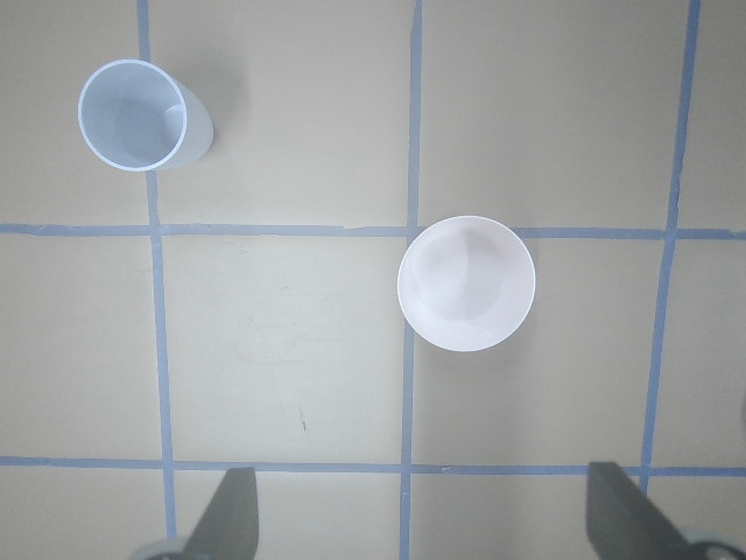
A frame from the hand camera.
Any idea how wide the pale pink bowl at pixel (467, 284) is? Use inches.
4.7 in

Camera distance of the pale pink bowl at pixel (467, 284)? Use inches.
19.8 in

